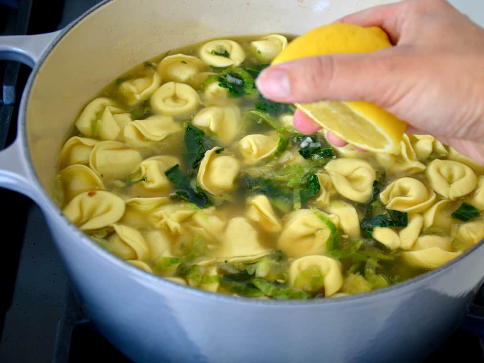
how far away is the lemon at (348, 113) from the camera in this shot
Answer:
~39.3 centimetres
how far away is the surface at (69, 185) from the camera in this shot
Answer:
~46.0 centimetres
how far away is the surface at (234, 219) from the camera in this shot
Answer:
~44.8 centimetres
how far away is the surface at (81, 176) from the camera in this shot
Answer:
~46.3 centimetres
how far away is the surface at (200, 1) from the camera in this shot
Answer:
~54.3 centimetres
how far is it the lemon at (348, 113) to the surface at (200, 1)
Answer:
~18.9 centimetres
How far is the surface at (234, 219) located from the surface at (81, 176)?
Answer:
~8.8 centimetres
